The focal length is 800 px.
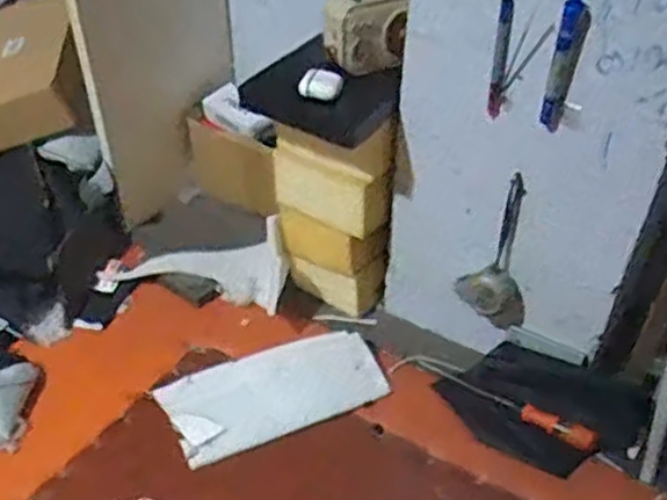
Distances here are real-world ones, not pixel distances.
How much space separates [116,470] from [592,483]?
606 millimetres

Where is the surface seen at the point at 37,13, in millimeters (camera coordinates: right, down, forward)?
(-474, -369, 1417)

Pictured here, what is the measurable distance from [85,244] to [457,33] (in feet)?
2.110

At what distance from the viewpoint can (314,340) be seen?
1.112 metres

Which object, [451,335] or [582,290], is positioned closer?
[582,290]

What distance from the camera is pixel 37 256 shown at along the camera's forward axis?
1188mm

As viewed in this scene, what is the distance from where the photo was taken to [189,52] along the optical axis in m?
1.428

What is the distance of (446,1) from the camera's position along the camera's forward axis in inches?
36.27

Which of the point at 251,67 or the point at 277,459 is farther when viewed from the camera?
the point at 251,67

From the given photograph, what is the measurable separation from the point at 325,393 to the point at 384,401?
0.082 m

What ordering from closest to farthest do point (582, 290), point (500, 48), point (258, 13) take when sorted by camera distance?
point (500, 48)
point (582, 290)
point (258, 13)

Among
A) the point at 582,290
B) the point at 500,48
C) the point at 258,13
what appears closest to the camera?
the point at 500,48

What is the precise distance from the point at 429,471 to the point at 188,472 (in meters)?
0.304

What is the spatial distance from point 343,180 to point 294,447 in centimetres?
35.2

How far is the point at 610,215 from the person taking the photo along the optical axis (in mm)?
987

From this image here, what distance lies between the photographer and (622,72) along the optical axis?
2.838ft

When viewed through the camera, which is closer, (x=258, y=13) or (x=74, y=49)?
(x=74, y=49)

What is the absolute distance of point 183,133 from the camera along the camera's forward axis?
1.387 m

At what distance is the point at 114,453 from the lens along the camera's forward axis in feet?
3.319

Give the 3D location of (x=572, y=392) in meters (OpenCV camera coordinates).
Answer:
(0.330, 0.197, 1.065)

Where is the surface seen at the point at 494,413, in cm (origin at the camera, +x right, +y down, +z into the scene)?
(22.0, 22.3, 105.3)

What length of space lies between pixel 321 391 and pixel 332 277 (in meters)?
0.203

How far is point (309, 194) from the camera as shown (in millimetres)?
1124
